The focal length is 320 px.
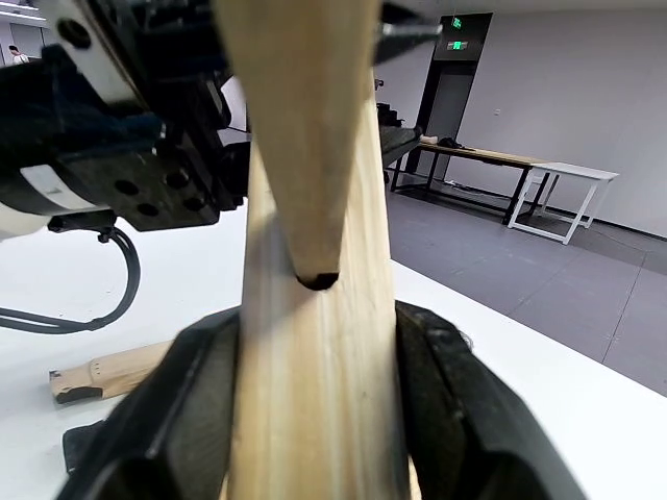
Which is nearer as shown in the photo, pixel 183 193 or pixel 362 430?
pixel 362 430

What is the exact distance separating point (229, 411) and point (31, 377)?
320 mm

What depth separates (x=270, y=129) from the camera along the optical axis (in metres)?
0.043

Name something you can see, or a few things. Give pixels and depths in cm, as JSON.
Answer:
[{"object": "crossbar", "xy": [303, 124], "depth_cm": 4.3}]

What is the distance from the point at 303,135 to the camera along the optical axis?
0.145 ft

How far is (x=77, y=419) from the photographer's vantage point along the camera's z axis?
9.81 inches

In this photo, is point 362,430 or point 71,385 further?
point 71,385

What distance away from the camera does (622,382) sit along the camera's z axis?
1.216ft

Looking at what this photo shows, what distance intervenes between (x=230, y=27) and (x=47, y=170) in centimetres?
13.6

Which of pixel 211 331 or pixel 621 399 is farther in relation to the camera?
pixel 621 399

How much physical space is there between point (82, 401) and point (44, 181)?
21.6cm

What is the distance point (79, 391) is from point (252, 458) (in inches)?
10.69

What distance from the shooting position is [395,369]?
3.05 inches

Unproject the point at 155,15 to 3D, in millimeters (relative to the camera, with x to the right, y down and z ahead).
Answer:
(-58, -86, 104)

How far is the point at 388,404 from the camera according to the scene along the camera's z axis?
7.5 centimetres

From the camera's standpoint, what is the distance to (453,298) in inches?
19.14

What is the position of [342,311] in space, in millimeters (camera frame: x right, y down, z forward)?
(3, 10, 81)

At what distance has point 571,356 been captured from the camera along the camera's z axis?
402 mm
